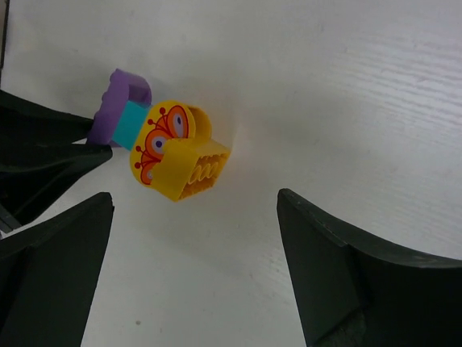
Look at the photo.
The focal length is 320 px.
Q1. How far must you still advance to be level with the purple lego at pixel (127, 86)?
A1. 4.0 inches in the pointing direction.

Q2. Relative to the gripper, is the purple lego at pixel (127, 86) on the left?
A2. yes

